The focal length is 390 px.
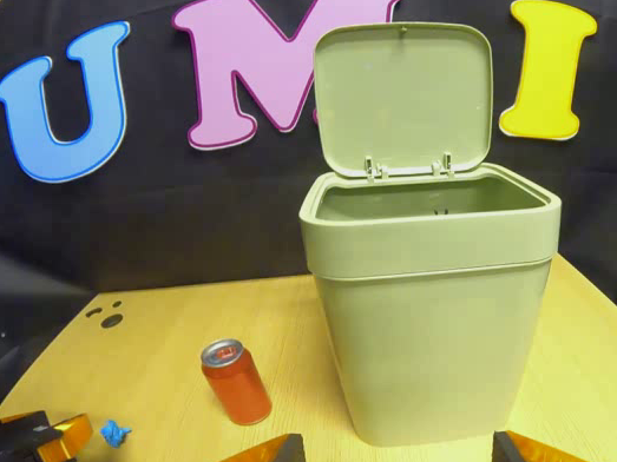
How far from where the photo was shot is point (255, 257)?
74.7 centimetres

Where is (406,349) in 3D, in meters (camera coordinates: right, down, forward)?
(0.075, 0.105, 0.278)

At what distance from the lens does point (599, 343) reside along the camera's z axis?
40.3 centimetres

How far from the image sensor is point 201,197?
2.195 ft

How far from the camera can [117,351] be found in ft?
2.03

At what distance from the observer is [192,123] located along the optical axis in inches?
22.98

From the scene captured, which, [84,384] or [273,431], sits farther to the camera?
[84,384]

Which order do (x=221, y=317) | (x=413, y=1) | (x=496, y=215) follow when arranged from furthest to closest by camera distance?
1. (x=221, y=317)
2. (x=413, y=1)
3. (x=496, y=215)

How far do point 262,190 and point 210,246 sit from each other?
7.10 inches

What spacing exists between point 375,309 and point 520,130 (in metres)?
0.48

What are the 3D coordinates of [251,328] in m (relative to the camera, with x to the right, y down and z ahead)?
(-0.101, 0.182, 0.624)

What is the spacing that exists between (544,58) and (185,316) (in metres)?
0.82

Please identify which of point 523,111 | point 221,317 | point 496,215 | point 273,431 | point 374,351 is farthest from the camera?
point 221,317

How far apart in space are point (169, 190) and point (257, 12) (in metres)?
0.37

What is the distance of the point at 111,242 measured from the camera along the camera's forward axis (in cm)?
73.8

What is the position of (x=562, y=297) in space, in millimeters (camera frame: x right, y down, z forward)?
(430, 120, 535)

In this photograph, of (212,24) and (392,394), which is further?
(212,24)

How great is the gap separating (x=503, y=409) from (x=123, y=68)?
0.76 meters

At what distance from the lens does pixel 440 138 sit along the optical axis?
39.3 cm

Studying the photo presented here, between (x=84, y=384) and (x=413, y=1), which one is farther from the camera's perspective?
(x=84, y=384)

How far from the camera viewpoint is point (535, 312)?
0.26 metres

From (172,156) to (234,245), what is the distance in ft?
0.76

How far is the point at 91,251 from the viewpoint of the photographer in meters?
0.75
